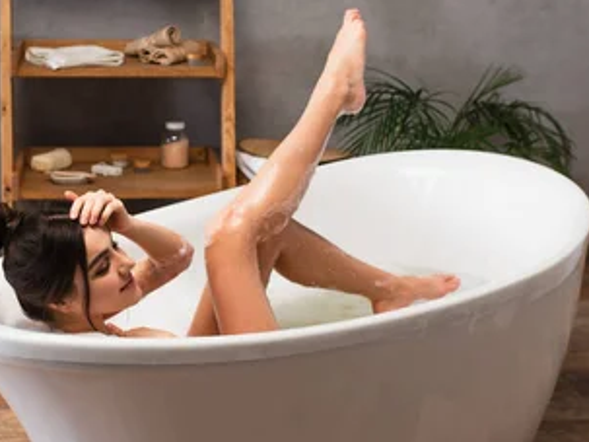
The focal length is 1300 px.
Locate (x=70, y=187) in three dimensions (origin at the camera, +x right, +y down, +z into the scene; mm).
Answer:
(-624, -93, 3616)

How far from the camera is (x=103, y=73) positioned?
3.52 meters

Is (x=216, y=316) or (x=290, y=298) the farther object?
(x=290, y=298)

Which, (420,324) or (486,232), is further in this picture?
(486,232)

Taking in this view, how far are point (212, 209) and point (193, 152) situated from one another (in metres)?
1.30

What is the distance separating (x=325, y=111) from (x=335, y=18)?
1553mm

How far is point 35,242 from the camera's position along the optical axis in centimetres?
201

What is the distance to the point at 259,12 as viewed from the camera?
3921 mm

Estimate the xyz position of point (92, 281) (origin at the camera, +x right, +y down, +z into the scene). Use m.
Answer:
(-0.32, 0.10, 2.08)

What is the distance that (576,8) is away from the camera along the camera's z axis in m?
4.06

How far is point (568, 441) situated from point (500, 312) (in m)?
0.76

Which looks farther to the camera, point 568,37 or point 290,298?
point 568,37

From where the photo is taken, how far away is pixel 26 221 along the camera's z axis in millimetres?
2035

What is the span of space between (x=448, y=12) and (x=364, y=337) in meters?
2.19

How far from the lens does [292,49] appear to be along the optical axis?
3.96 meters

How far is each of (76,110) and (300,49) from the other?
70 cm

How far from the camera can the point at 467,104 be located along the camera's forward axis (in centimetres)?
399

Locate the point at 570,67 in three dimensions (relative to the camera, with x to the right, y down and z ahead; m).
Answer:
(0.85, -0.47, 4.11)

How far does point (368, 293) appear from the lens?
2723 mm

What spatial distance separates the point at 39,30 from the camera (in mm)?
3839

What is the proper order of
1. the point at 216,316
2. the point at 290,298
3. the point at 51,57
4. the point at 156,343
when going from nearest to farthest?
the point at 156,343 < the point at 216,316 < the point at 290,298 < the point at 51,57

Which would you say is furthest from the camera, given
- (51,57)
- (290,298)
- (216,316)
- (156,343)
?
(51,57)

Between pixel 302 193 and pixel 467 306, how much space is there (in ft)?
1.48
